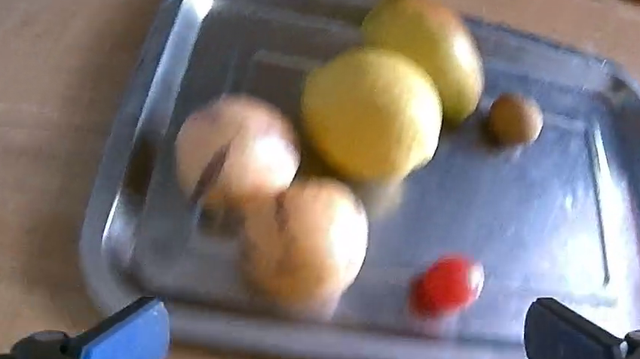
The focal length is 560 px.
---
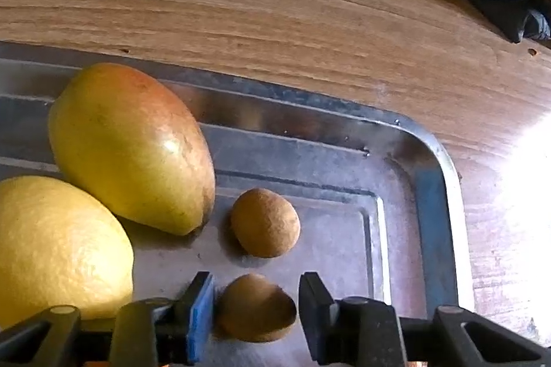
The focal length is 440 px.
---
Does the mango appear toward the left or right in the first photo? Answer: right
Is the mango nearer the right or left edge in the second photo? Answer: left
